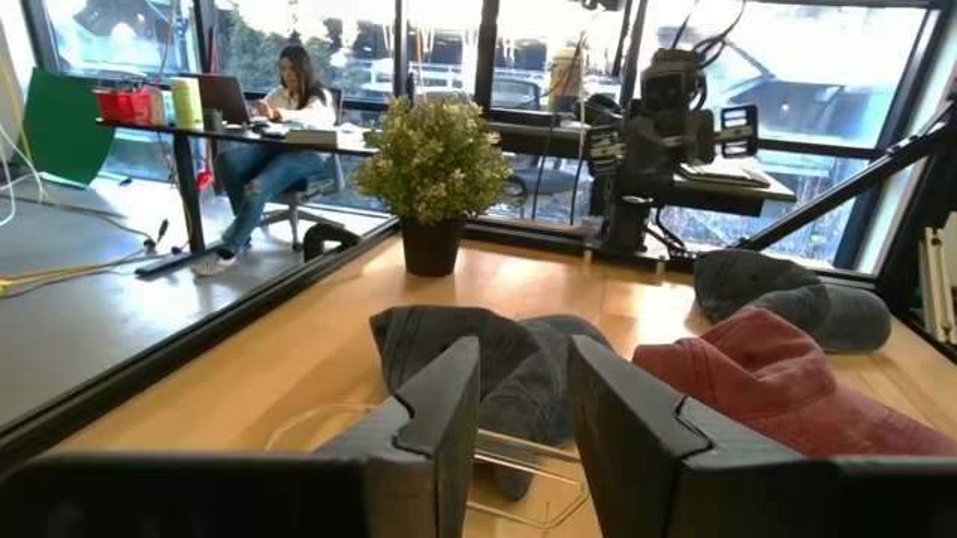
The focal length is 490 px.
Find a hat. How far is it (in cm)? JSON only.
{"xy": [839, 313], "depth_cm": 52.6}
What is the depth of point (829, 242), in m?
3.041
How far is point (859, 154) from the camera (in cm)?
318.9
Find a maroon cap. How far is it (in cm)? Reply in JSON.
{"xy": [818, 411], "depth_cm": 33.9}
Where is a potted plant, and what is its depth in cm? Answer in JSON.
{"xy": [437, 172], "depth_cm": 53.7}
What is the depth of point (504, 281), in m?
0.639
